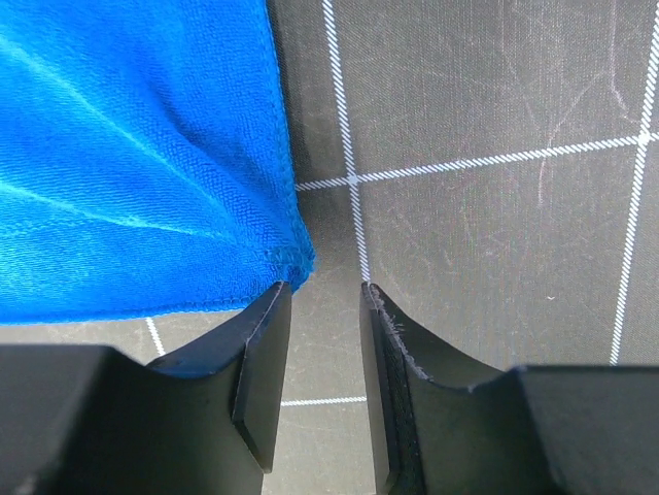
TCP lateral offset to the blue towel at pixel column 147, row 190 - left by 6.6 centimeters
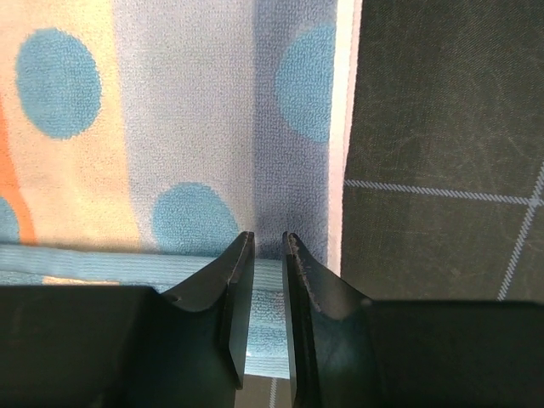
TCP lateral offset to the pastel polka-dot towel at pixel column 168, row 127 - left by 4.4 centimeters
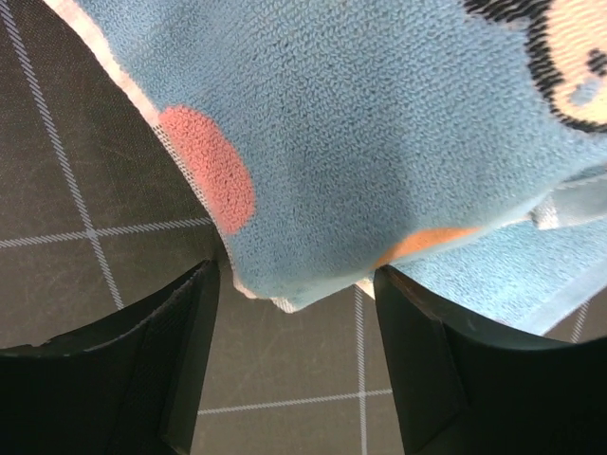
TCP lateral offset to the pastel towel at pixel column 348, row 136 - right by 1.8 centimeters
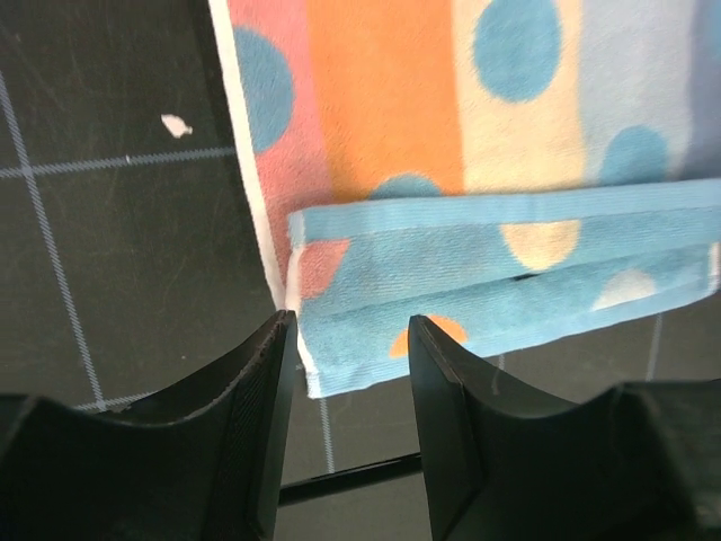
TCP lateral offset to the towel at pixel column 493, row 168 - right by 6.6 centimeters
